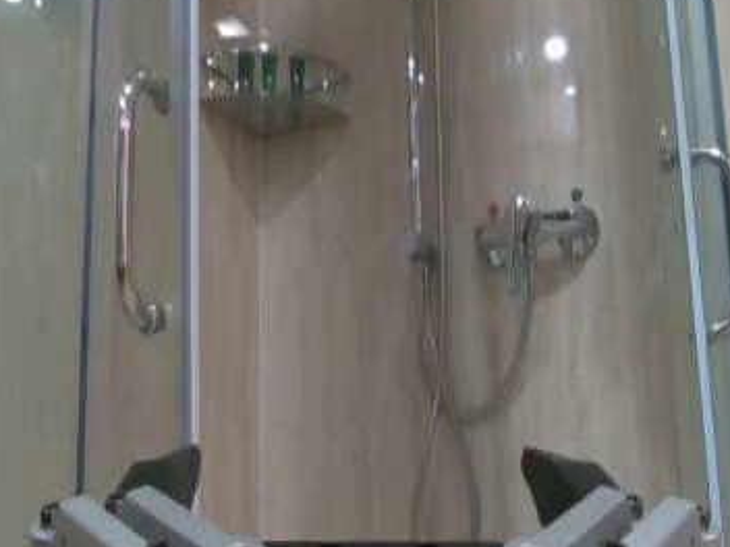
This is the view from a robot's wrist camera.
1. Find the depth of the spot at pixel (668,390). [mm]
The depth is 1031 mm.
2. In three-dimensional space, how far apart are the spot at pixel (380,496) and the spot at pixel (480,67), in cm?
I get 60.2 cm.
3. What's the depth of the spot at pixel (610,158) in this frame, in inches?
Roughly 44.0 in.
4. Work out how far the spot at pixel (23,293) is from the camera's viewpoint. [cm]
That's 52.5 cm.
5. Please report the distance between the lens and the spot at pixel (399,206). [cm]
Approximately 126.3 cm.
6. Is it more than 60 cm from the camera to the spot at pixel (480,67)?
Yes
